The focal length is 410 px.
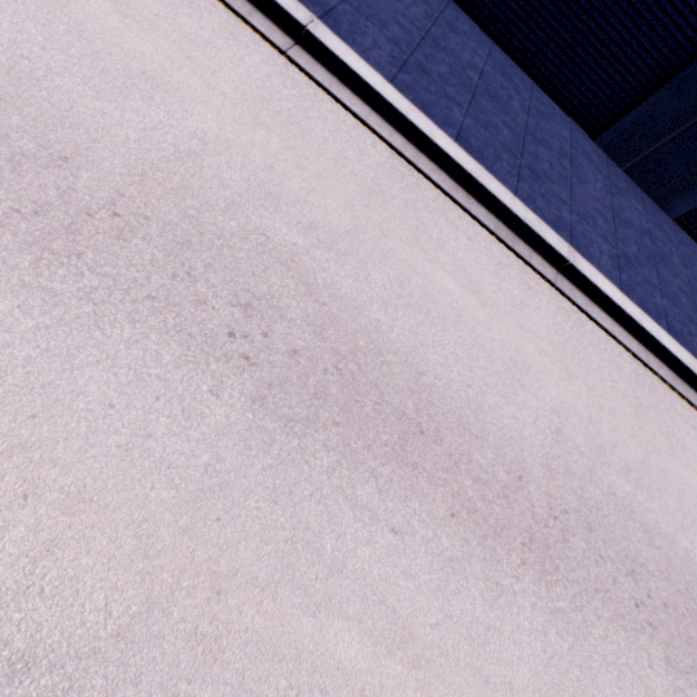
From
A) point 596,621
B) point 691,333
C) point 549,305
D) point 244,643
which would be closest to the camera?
point 244,643

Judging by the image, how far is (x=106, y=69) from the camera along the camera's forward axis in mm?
3546

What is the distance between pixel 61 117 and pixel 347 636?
4451 mm

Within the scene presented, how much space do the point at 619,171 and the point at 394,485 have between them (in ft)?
33.7

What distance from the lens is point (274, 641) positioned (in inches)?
104

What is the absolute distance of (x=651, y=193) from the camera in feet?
33.8

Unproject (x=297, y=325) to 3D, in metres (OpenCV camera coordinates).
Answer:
(-0.46, -0.20, 3.62)

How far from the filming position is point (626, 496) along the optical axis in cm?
530

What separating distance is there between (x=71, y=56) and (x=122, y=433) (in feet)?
11.0

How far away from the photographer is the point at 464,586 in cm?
355

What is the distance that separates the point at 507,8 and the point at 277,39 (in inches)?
263

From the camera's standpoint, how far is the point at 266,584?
2726 millimetres

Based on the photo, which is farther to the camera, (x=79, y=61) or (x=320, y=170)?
(x=320, y=170)

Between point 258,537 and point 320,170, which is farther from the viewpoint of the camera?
point 320,170

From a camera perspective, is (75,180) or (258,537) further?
(75,180)

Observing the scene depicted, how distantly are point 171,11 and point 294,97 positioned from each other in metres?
1.56

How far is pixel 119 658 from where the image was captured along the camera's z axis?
220cm

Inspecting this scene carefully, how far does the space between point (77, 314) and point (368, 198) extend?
3380mm

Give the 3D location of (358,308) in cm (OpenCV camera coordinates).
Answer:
(9, -40, 409)

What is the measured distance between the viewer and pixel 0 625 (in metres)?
2.00

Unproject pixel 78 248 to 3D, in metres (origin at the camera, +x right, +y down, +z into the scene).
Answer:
(-1.94, -0.72, 2.84)

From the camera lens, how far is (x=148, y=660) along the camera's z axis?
226 centimetres

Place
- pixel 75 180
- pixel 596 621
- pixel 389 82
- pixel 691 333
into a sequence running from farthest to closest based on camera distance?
1. pixel 691 333
2. pixel 389 82
3. pixel 596 621
4. pixel 75 180
